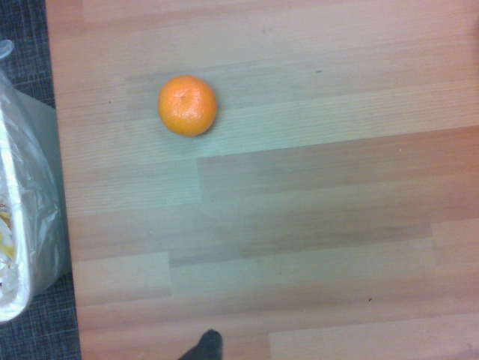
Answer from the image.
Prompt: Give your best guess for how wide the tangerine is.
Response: 2.0 inches

